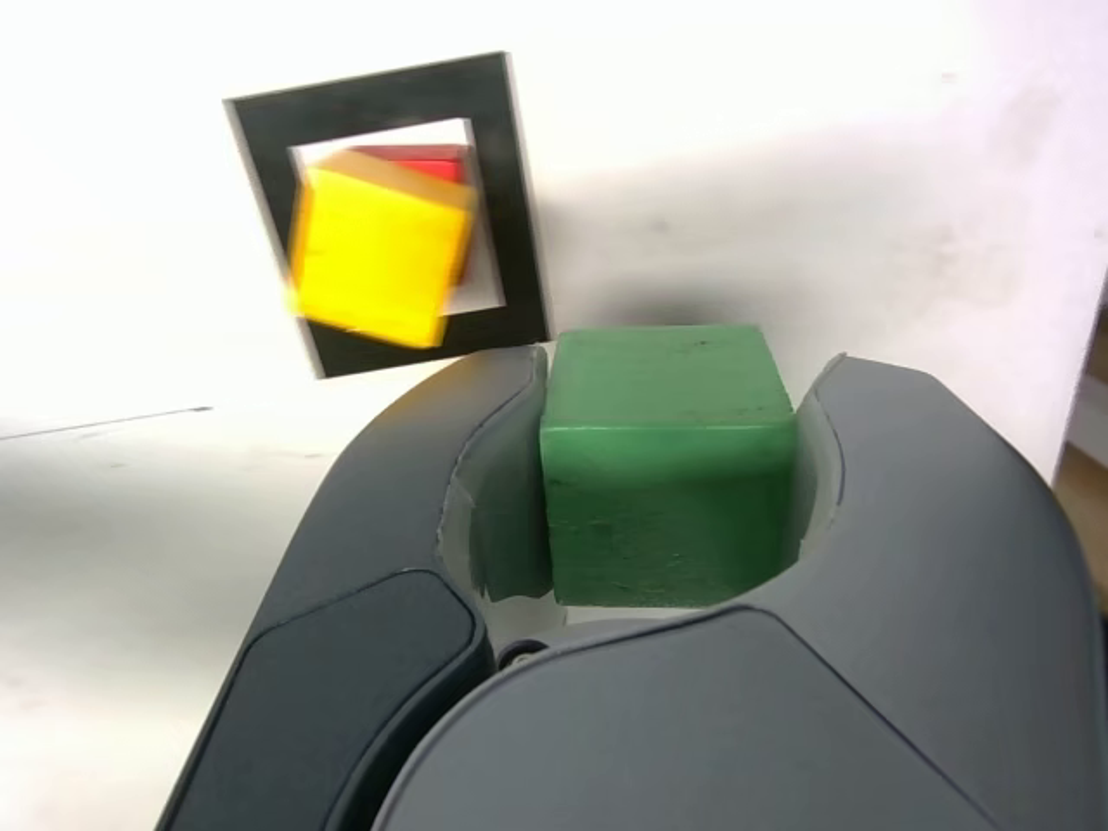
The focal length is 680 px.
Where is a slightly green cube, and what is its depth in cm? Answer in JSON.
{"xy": [667, 437], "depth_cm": 10.1}
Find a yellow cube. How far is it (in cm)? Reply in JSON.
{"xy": [383, 225], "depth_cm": 17.2}
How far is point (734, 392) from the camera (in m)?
0.108
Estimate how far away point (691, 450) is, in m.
0.102
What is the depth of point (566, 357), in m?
0.121
